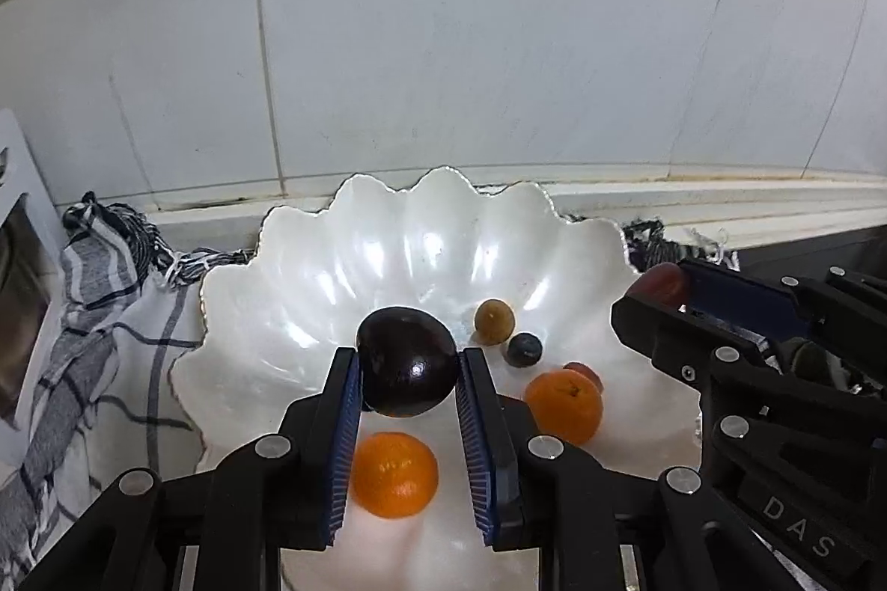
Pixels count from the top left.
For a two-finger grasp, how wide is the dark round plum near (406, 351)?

Approx. 2.4 centimeters

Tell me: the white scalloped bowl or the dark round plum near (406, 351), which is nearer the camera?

The dark round plum

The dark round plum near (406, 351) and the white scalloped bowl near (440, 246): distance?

Approx. 21.7 centimeters

